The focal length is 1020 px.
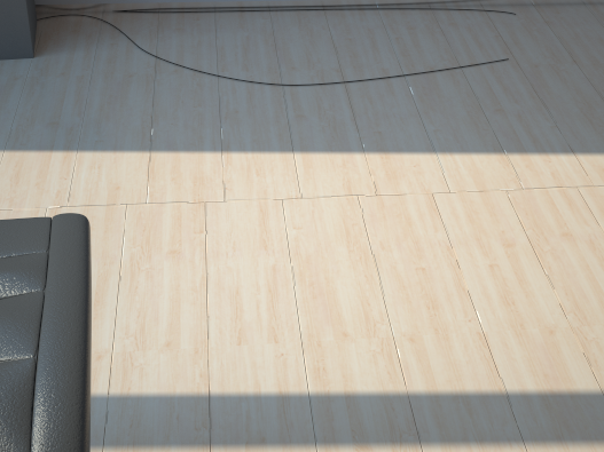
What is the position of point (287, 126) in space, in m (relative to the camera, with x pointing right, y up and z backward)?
(-0.05, 0.37, -3.73)

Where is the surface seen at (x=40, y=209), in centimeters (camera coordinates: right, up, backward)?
(-83, 5, -326)

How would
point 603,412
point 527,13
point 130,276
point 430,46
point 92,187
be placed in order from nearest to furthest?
point 603,412 < point 130,276 < point 92,187 < point 430,46 < point 527,13

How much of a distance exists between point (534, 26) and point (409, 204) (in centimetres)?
163

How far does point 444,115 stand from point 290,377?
1.55 metres

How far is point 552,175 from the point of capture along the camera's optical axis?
11.4 feet

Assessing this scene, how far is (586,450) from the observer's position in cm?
243

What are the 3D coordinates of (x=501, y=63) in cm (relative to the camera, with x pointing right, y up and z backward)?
(83, 68, -421)

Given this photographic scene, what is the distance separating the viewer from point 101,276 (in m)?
2.98

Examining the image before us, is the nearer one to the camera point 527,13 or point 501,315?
point 501,315

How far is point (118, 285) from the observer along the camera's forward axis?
9.65ft

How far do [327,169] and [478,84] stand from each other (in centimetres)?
92

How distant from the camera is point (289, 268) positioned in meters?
3.02

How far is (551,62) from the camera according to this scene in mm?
4227

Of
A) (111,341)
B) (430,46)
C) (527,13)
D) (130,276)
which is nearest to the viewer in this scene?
(111,341)

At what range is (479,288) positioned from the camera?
2945mm

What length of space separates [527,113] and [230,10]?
152cm

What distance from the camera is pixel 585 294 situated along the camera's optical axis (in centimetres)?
293

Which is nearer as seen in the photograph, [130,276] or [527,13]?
[130,276]

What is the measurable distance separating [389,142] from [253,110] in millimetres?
546

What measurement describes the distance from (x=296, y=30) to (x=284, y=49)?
0.69 feet

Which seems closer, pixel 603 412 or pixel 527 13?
pixel 603 412

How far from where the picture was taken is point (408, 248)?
10.2 ft
